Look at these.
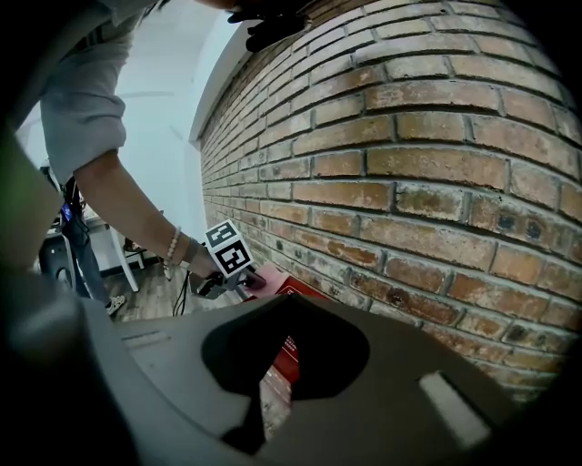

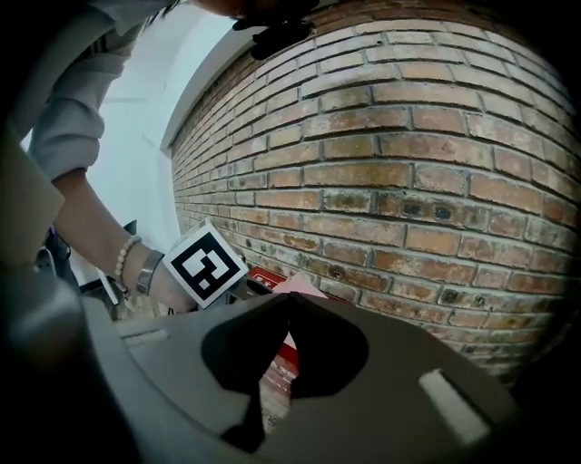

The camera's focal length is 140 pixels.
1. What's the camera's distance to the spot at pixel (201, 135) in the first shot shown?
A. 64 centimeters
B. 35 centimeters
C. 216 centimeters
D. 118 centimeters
D
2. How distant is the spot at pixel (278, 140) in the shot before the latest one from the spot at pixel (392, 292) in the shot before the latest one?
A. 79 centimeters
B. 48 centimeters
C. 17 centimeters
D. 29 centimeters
B
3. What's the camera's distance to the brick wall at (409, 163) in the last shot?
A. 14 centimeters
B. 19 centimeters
B
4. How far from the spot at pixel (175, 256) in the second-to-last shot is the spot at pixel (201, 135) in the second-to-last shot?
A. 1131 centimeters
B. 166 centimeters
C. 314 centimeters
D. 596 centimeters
B
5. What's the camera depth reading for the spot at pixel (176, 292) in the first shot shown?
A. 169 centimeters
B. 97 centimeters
B
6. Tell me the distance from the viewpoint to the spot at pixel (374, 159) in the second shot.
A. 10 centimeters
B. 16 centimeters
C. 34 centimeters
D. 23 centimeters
D
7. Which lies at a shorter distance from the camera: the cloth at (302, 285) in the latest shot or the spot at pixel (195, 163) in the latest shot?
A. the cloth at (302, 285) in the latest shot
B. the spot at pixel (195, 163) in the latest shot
A
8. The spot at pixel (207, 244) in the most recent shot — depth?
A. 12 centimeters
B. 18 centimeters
A
